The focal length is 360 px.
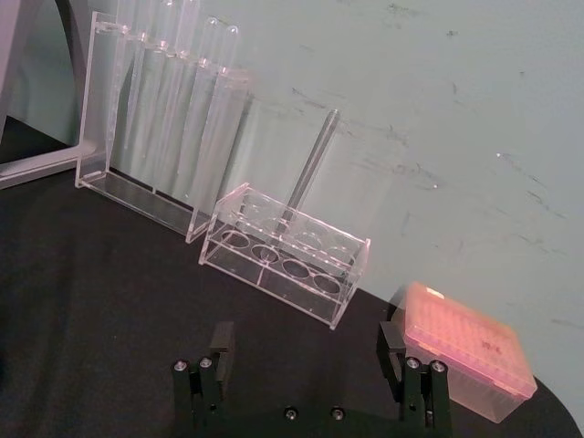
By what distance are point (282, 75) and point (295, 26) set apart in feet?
0.155

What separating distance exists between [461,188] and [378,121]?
10.9cm

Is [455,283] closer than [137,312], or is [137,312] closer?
[137,312]

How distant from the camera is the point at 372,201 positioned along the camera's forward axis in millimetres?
398

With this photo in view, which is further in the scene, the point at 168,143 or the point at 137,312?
the point at 168,143

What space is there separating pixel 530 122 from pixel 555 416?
0.966 feet

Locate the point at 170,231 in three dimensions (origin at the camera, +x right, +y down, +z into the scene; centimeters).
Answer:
(-13.3, 1.4, 40.1)

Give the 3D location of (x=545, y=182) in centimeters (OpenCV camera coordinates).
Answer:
(24.6, -3.5, 34.3)

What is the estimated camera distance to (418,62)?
1.104ft

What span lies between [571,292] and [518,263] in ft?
0.201

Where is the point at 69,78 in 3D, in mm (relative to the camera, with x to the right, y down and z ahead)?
(-282, -180, 457)

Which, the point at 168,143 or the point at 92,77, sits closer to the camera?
the point at 92,77

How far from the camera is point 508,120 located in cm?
33.3

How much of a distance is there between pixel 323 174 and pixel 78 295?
263 millimetres

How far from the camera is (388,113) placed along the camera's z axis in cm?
36.1

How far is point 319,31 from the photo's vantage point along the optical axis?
352mm

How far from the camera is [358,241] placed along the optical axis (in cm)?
41.2

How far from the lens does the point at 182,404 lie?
125 millimetres

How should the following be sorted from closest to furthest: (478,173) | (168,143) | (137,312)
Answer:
1. (137,312)
2. (478,173)
3. (168,143)

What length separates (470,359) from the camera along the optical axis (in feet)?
1.028

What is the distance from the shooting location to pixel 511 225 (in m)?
0.366

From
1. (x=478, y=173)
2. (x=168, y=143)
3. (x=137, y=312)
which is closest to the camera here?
(x=137, y=312)

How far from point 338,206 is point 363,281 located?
3.94 inches
